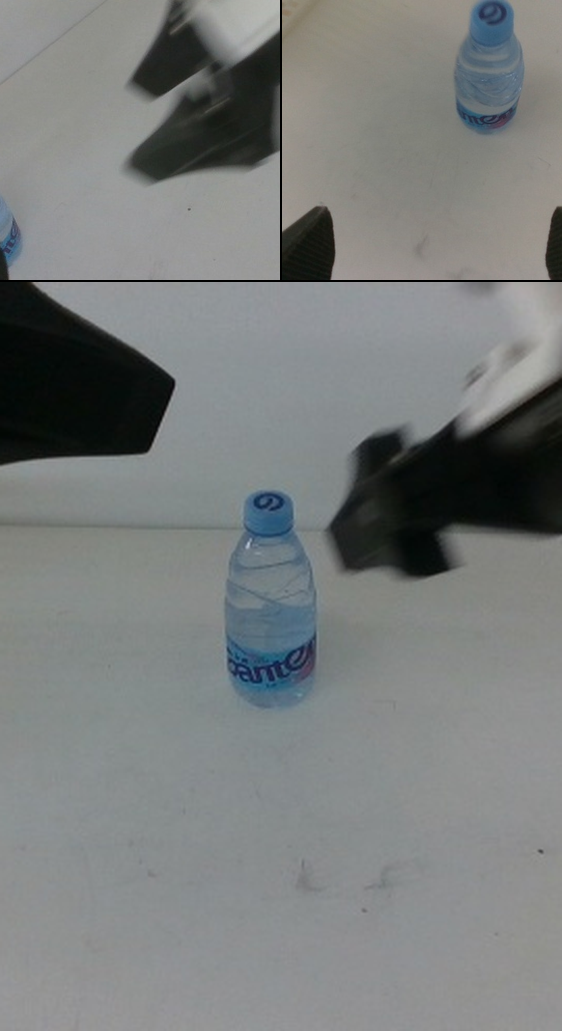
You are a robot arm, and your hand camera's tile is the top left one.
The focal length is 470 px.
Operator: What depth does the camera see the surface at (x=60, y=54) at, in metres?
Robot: The camera is 0.745m from the surface at (x=60, y=54).
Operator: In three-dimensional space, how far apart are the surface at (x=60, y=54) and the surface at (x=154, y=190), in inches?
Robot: Roughly 11.5in.
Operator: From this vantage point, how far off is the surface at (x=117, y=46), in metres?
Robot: Somewhere near 0.751m.
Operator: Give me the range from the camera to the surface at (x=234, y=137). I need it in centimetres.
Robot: 23.2cm from the camera.
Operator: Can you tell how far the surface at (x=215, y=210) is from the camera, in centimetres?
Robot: That's 56.5cm.
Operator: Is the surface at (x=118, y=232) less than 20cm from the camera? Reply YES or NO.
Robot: NO.
